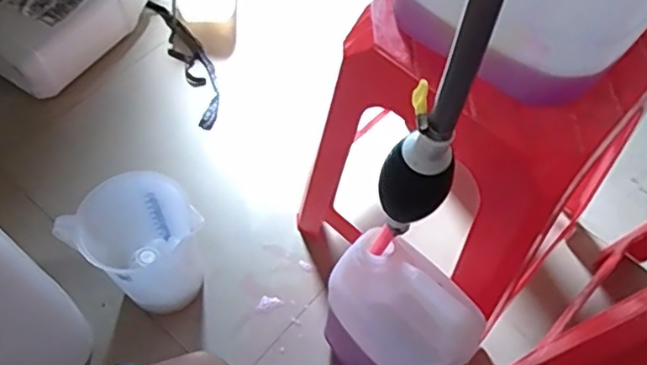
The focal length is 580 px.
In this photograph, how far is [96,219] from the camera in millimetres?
820

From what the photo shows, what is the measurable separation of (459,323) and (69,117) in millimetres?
893

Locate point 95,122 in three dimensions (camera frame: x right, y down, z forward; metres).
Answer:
(-0.451, -0.119, 1.155)

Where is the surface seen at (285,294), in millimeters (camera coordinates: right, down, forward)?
(-63, 184, 955)

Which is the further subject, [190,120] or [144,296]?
[190,120]

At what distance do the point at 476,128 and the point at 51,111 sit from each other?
3.043 ft

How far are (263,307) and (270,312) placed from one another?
0.048 feet

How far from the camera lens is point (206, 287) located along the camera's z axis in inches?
37.54

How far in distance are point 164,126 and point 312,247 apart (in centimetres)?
40.5

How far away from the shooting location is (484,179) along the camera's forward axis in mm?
594

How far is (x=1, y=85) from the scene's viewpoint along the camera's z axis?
3.823ft

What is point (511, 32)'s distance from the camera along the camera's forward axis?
483mm

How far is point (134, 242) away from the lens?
0.923m

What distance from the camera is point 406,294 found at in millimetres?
639

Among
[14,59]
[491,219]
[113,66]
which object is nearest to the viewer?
[491,219]

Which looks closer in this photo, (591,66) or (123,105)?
(591,66)

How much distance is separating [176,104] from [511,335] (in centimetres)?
75.3

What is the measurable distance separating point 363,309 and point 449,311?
0.110 meters

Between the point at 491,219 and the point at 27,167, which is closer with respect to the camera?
the point at 491,219

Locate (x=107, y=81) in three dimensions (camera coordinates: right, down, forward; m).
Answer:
(-0.443, -0.207, 1.201)

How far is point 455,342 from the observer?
2.056 feet

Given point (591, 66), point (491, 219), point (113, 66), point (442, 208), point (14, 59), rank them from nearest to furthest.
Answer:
1. point (591, 66)
2. point (491, 219)
3. point (442, 208)
4. point (14, 59)
5. point (113, 66)

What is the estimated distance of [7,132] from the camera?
114.3 cm
